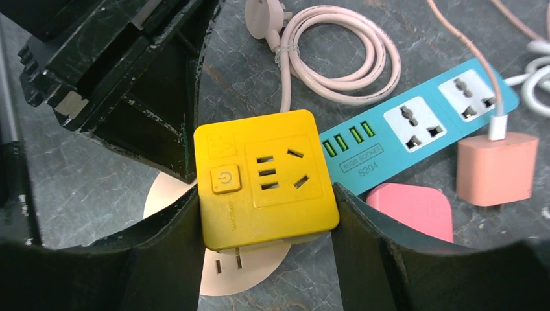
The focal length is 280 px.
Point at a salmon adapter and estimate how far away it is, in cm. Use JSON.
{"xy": [495, 165], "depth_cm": 18.1}
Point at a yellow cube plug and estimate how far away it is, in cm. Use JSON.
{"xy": [263, 178], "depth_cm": 12.4}
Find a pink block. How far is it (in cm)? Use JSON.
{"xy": [412, 207], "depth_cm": 19.3}
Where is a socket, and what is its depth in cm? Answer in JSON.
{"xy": [227, 273], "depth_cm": 17.6}
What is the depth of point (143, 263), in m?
0.068
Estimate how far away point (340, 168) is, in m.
0.188
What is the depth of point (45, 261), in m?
0.043
